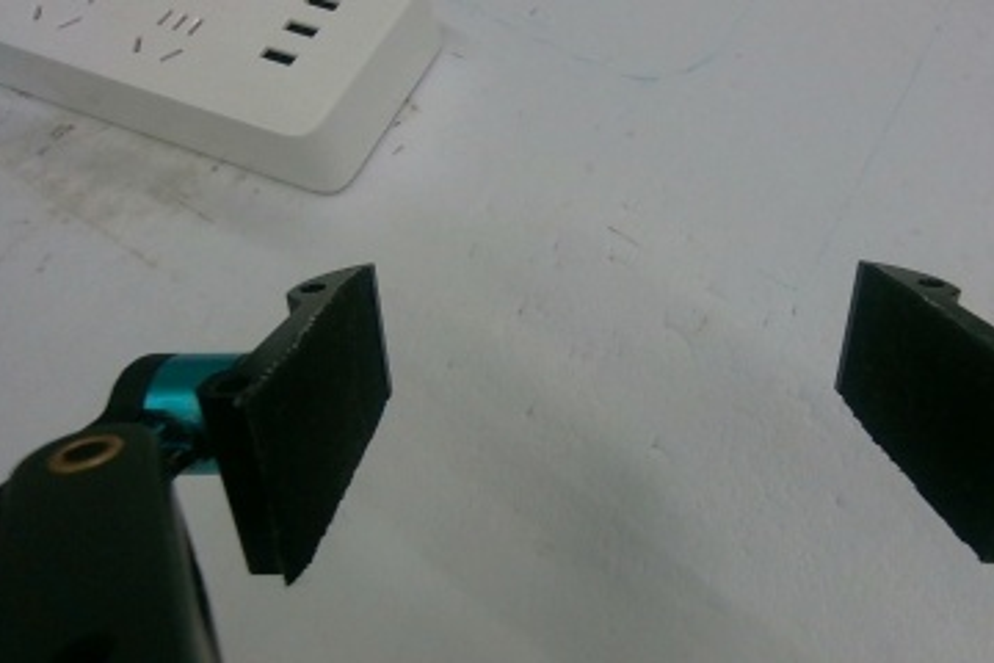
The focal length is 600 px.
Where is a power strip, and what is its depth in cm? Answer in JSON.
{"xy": [266, 81], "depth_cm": 19.5}
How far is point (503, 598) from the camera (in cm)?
15.7
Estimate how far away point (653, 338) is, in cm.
18.8
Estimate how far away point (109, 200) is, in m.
0.210
